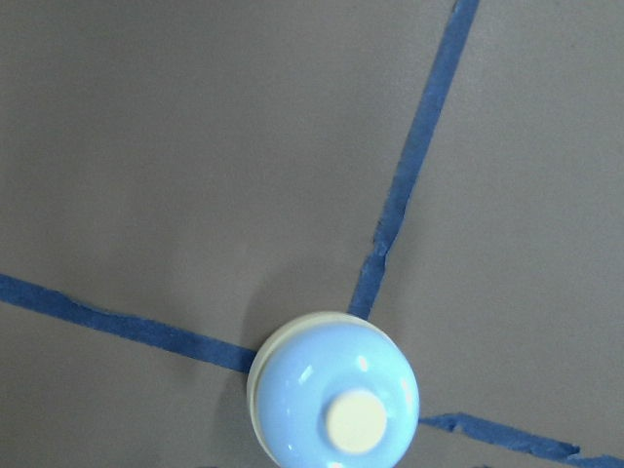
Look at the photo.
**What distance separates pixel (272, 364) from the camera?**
~16.3 cm

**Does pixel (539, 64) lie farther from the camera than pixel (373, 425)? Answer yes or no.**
yes

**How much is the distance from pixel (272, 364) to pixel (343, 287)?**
~4.5 cm

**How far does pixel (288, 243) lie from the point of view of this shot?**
~18.4 cm

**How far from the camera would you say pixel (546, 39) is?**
~19.1 cm

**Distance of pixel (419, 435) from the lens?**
~20.0 cm

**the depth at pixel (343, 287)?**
~18.9 cm

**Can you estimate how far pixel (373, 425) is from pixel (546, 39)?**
~17.1 cm

